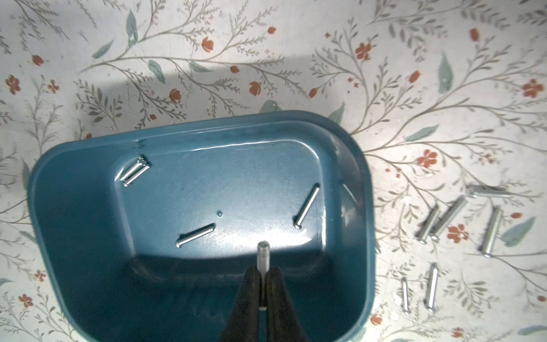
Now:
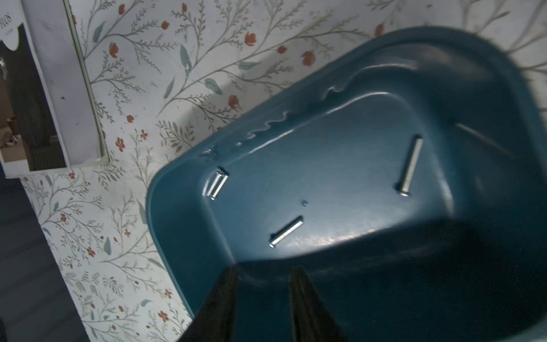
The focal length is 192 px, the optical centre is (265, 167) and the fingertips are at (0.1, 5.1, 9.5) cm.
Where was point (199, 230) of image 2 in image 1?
[99, 216]
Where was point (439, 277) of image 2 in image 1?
[302, 295]
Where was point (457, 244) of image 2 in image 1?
[321, 272]
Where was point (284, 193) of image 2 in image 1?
[203, 199]
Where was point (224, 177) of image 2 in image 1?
[145, 167]
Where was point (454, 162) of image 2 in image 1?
[333, 211]
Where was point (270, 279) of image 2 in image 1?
[167, 276]
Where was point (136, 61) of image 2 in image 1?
[65, 0]
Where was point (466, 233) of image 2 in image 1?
[328, 265]
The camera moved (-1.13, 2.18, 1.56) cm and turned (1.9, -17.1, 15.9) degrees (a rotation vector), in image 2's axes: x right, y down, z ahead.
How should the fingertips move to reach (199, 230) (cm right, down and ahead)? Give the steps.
In image 1: (99, 216)
Lens distortion: small, but non-square pixels can throw off triangulation
Depth by eye: about 20.6 cm
Right of the camera: about -7.0 cm
Down from the camera: about 6.4 cm
Offset = (right, down, depth) - fingertips = (-7.0, 6.4, 20.6) - (0.1, 5.1, 9.5) = (-7.1, 1.3, 11.1) cm
Would the fingertips close on that exact spot? no
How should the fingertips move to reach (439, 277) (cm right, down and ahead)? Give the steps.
In image 1: (302, 295)
Lens distortion: small, but non-square pixels can throw off triangulation
Depth by eye: about 14.3 cm
Right of the camera: about 13.1 cm
Down from the camera: about 7.6 cm
Offset = (right, down, depth) - fingertips = (13.1, 7.6, 14.3) - (0.1, 5.1, 9.5) = (13.0, 2.5, 4.8) cm
Would the fingertips close on that exact spot? no
